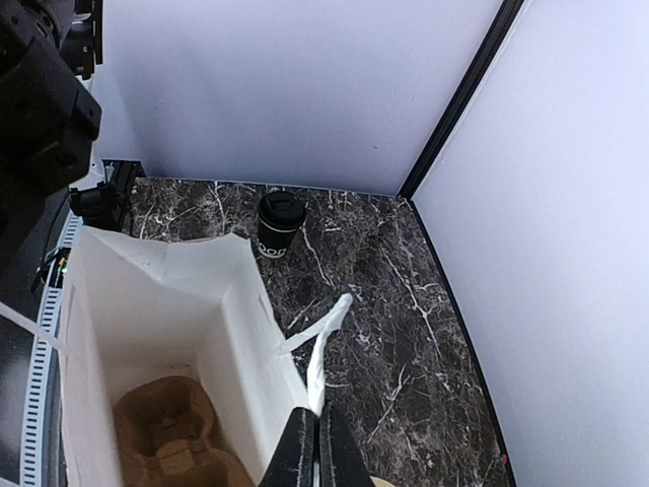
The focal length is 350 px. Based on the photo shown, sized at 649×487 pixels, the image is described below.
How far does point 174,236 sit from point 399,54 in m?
0.602

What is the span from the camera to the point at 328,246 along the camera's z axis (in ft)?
2.436

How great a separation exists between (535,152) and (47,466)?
3.199 ft

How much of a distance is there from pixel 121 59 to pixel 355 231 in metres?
0.637

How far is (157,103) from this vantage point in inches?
25.59

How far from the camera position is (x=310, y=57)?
63.9 centimetres

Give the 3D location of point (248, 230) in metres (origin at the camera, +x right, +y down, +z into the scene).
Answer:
(-0.136, -0.028, 0.710)

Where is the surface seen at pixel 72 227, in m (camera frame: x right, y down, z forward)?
(-0.487, -0.033, 0.582)

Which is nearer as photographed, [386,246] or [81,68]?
[81,68]

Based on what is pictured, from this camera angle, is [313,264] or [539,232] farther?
[313,264]

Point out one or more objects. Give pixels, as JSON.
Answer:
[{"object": "moulded cardboard cup carrier", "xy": [167, 427]}]

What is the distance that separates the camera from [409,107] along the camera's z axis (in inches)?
30.12

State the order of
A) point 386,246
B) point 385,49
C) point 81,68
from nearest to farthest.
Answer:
1. point 81,68
2. point 385,49
3. point 386,246

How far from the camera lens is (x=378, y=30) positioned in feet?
1.995

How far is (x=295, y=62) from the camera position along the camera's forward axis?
25.28 inches

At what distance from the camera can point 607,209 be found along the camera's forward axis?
416mm

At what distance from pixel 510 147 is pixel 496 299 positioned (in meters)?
0.315

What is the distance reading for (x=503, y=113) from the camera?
0.632m
